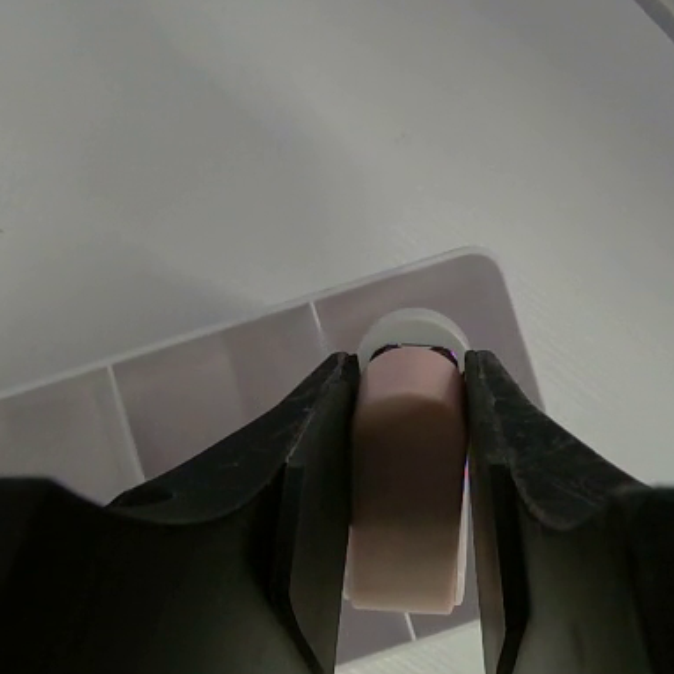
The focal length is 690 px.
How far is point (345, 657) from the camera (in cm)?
18.0
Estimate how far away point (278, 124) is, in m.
0.31
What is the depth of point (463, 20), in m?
0.37
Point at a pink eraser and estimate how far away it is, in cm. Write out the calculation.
Pixel: (407, 428)
Edges: (403, 612), (412, 346)
Size in the image = √((412 − 403)² + (612 − 346)²) = 266 px
Physical size ≈ 5.2 cm
Distance from the camera = focal length × physical size ÷ size in the image = 690 × 5.2 ÷ 266 = 13.5 cm
